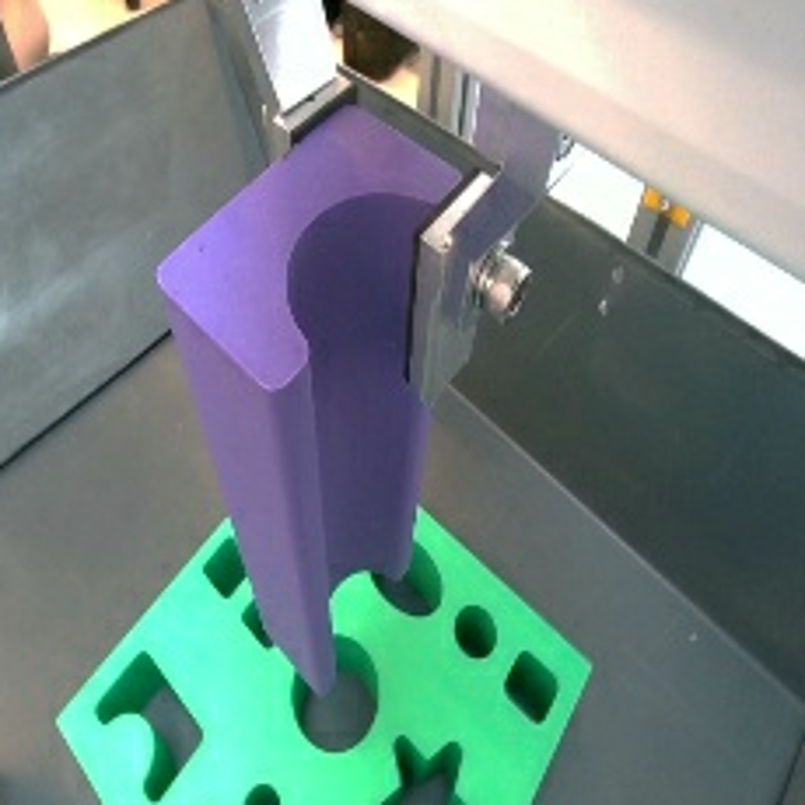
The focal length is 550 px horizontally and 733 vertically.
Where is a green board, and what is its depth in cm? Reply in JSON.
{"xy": [470, 687], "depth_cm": 32.5}
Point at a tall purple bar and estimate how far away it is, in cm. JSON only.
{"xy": [288, 309], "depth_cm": 10.7}
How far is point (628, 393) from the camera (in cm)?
38.4
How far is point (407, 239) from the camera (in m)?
0.125
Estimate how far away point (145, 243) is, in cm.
52.8
